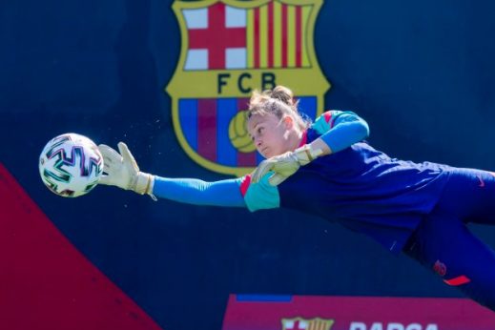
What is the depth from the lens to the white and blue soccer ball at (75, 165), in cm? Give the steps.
Opposite edges: (38, 165), (103, 165)
Actual size across the view: about 28.3 cm
Apparent size = 103 - 38 = 65 px
Focal length: about 2410 px
Distance = focal length * actual size / apparent size = 2410 * 28.3 / 65 = 1049.3 cm
